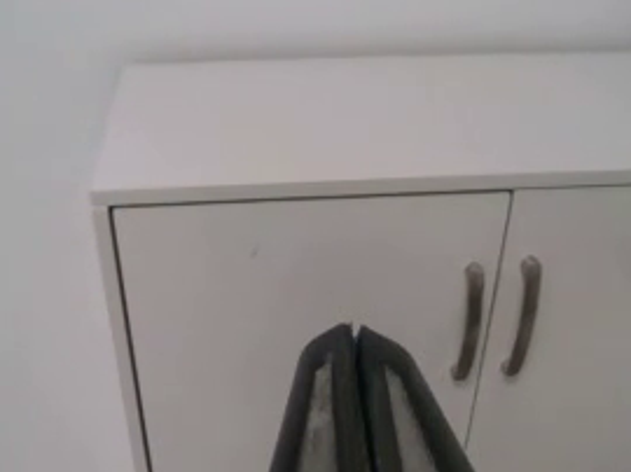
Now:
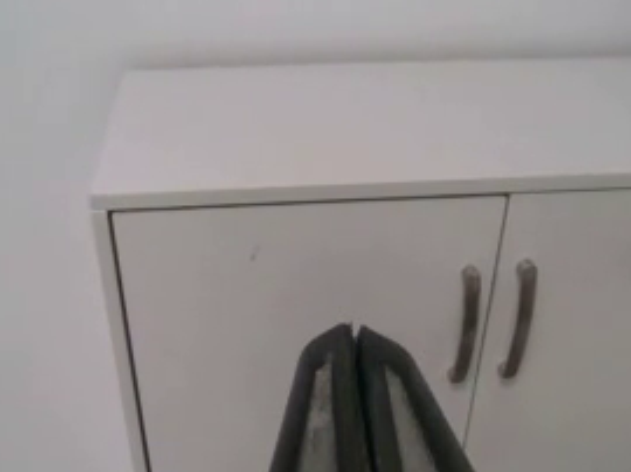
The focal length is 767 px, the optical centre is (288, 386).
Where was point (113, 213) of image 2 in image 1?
[114, 209]
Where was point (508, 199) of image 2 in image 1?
[512, 195]
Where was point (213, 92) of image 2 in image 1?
[215, 87]
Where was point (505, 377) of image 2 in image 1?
[509, 375]
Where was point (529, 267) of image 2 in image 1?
[533, 264]
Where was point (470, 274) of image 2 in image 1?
[474, 271]
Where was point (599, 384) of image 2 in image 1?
[602, 382]
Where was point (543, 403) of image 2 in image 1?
[545, 401]
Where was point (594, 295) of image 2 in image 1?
[598, 293]
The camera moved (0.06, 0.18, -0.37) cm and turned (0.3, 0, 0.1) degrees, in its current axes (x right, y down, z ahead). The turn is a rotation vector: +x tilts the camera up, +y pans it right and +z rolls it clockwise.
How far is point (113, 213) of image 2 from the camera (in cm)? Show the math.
Match in image 1: (114, 209)
Lens distortion: small
Corrected for the turn = (114, 209) rotated by (-0.3, 0, -0.1) degrees = (114, 214)
Disparity in x = 114 - 113 = 1 px, too small to triangulate
Depth by eye ≈ 49.6 cm
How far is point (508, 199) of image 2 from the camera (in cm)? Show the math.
Match in image 1: (512, 195)
Lens distortion: small
Corrected for the turn = (512, 195) rotated by (-0.3, 0, -0.1) degrees = (511, 199)
Disparity in x = 511 - 508 = 3 px, too small to triangulate
Depth by eye ≈ 53.0 cm
